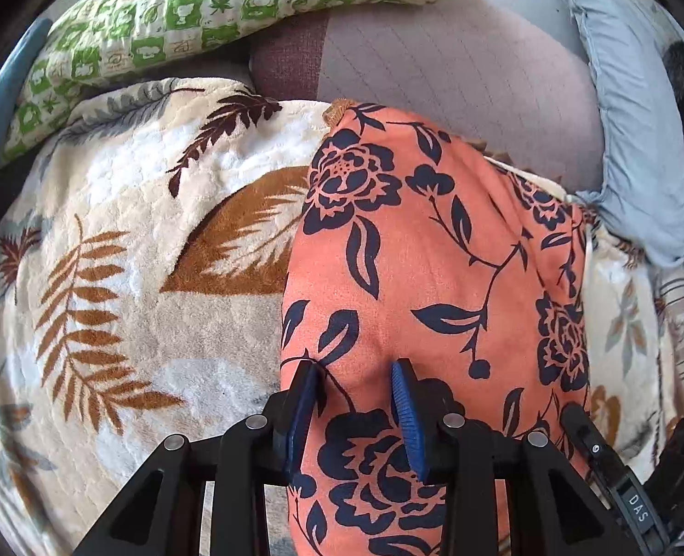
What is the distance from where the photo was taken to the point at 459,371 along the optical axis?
12.6 centimetres

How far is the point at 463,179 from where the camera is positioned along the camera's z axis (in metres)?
0.166

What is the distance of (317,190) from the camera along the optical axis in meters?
0.163

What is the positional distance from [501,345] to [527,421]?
0.057 metres

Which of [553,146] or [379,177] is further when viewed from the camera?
[553,146]

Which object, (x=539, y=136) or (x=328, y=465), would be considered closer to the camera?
(x=328, y=465)

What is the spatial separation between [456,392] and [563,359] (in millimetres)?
112

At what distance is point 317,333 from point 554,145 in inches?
16.75

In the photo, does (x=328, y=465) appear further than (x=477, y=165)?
No

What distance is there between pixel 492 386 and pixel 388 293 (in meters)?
0.077

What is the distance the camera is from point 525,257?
0.164 m

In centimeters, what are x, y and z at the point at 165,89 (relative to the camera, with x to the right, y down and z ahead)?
(-17.7, -19.1, 20.0)

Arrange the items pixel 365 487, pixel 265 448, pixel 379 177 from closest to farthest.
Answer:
pixel 265 448 → pixel 365 487 → pixel 379 177

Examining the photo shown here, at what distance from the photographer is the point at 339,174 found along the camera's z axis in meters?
0.161

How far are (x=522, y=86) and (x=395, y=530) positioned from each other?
18.01 inches

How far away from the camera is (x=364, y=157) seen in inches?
6.34

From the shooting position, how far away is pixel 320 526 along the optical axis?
99 mm

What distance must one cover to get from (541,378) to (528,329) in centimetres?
3.6

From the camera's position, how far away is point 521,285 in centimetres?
15.5

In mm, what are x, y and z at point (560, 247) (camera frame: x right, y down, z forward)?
(185, -29, 192)

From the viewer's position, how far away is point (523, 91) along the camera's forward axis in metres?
0.258

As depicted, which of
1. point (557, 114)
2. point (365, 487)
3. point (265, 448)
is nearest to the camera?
point (265, 448)

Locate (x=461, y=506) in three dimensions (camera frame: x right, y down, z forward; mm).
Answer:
(25, 48, 43)
